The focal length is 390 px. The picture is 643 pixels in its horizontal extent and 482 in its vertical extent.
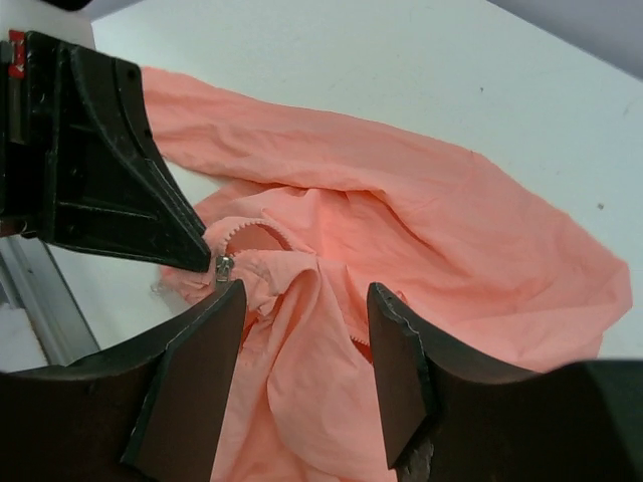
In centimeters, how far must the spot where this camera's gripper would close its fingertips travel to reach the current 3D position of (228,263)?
7.8

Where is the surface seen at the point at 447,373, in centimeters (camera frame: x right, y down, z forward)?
(2.1, 2.1, 6.5)

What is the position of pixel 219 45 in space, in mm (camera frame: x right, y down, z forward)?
(-150, -296, 573)

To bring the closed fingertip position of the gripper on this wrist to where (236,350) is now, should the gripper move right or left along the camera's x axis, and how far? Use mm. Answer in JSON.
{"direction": "left", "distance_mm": 23}

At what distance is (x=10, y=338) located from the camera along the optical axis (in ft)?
1.190

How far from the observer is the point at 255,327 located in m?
0.225

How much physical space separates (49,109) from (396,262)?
0.279 m

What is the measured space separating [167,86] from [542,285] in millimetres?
481

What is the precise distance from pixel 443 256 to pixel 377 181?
8.9cm

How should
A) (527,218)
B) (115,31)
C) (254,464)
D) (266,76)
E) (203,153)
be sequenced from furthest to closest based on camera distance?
(115,31) > (266,76) > (203,153) > (527,218) > (254,464)

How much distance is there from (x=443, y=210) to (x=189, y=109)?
334 millimetres

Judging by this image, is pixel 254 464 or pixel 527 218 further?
pixel 527 218

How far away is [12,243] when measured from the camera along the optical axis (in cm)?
42.0

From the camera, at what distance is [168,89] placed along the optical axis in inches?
19.52

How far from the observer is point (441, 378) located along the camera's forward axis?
2.49 inches

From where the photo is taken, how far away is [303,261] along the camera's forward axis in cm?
21.1

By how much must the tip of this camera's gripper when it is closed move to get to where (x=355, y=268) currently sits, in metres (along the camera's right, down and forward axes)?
(0.037, 0.004, 0.218)

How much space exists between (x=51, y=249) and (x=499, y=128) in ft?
1.727

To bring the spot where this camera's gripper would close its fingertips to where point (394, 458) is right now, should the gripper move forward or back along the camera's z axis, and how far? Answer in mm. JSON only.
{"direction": "back", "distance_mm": 52}

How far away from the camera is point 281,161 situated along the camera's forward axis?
0.406 metres

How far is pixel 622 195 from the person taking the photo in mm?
421

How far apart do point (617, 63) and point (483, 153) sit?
0.262 m

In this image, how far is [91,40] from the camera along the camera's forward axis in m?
0.204

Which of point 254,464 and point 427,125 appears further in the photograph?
point 427,125

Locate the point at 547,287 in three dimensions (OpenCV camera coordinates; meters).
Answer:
(0.188, 0.034, 0.326)

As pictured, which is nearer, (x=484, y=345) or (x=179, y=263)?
(x=179, y=263)

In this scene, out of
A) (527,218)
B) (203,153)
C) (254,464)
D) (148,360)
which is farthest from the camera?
(203,153)
